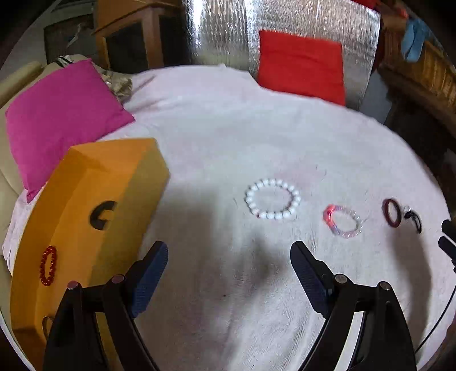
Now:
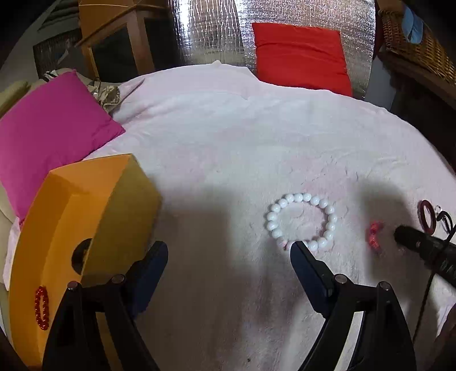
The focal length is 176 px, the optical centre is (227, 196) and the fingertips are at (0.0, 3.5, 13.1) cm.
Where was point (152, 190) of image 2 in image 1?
[163, 167]
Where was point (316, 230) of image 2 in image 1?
[284, 206]
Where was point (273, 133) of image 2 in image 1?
[261, 133]
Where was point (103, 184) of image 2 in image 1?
[123, 161]
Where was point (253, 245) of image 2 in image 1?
[235, 211]
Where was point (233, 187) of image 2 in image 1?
[223, 171]
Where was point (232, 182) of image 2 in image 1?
[223, 167]
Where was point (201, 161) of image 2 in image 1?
[200, 151]
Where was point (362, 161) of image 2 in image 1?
[334, 161]
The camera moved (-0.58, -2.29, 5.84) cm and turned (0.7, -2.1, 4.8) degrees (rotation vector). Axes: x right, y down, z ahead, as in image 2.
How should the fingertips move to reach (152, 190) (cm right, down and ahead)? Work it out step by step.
Same point in image 1: (163, 167)
Lens distortion: small
Corrected for the turn = (163, 167) rotated by (-0.7, 2.1, -4.8) degrees = (168, 175)
Parallax in x = 168 - 152 = 16 px
Pixels from centre = 168 - 227 = -59 px
Depth = (focal length * move right - pixels from centre * move ahead) / parallax = (176 * (-0.58) - (-59) * 5.84) / 16 = (-102.08 - (-344.56)) / 16 = 242.48 / 16 = 15.2 cm
Right of the camera: about -6.9 cm
Down from the camera: about -0.6 cm
From the fingertips = (right, down, depth) - fingertips = (-6.9, -0.6, 15.2) - (0.0, 3.5, 13.1) = (-6.9, -4.1, 2.1) cm
If I closed now, would that point be between the fingertips? no
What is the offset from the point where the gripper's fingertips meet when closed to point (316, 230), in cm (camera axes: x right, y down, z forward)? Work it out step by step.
Same point in image 1: (284, 206)
Lens distortion: too large to triangulate
Depth: about 14.5 cm
Right of the camera: about 8.2 cm
Down from the camera: about 3.1 cm
From the fingertips = (right, down, depth) - fingertips = (8.2, 3.1, 14.5) - (0.0, 3.5, 13.1) = (8.2, -0.4, 1.4) cm
If I closed now, would that point be between the fingertips? no
